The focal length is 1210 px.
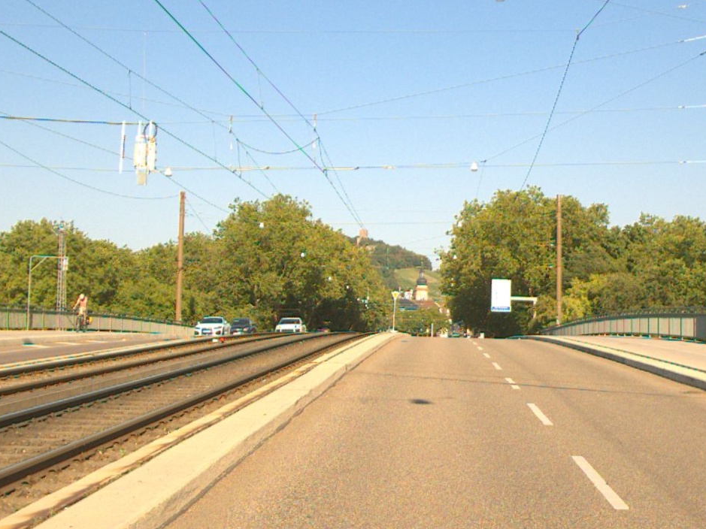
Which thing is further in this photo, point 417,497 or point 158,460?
point 158,460

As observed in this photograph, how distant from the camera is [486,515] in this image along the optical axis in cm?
838

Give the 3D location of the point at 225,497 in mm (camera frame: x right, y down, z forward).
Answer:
(-957, 1685, 9301)

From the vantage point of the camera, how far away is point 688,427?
46.6 ft

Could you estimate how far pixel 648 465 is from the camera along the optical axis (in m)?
10.9

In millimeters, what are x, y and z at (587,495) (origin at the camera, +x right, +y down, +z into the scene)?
(1809, 1706, 9234)

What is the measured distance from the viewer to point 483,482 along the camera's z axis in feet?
32.5

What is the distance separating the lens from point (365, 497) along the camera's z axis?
9.27 meters

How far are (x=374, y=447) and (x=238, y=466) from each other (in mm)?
1743

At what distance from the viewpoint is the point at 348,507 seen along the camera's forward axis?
8.77 meters

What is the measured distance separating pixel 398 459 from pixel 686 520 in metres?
3.59

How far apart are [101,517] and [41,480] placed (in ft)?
7.13

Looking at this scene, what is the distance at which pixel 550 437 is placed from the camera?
13061 millimetres

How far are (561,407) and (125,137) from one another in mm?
27894

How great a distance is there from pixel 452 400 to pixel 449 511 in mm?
9169

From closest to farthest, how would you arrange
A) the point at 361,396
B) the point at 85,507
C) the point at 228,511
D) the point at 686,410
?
1. the point at 85,507
2. the point at 228,511
3. the point at 686,410
4. the point at 361,396

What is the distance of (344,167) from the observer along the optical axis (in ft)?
134

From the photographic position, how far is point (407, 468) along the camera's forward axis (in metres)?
10.8

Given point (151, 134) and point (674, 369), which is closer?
point (674, 369)

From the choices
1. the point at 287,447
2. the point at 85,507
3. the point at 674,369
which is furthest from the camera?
the point at 674,369

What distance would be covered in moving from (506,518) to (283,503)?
172 cm

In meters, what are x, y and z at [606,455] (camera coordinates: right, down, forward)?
(2.46, 1.77, 11.63)

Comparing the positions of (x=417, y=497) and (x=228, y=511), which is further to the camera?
(x=417, y=497)
